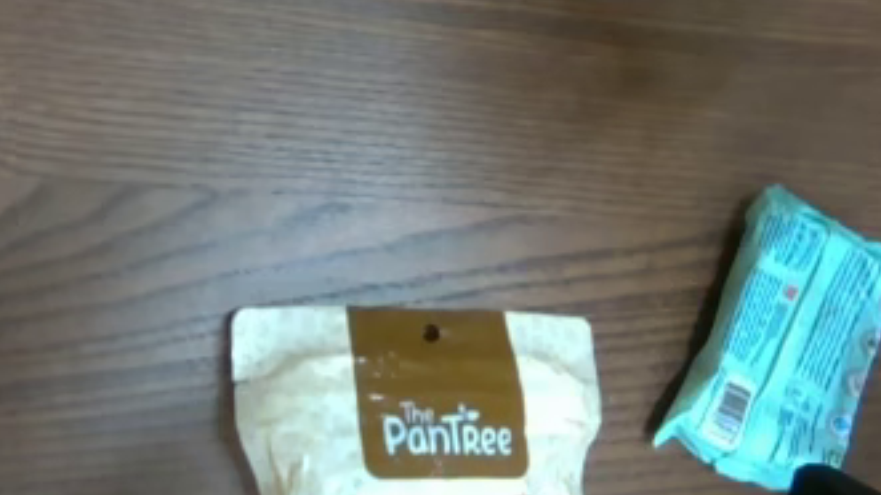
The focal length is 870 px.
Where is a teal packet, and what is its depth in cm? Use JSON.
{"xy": [762, 416], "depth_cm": 35.8}
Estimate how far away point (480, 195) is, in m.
0.37
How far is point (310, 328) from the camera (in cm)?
32.5
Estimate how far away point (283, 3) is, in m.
0.37
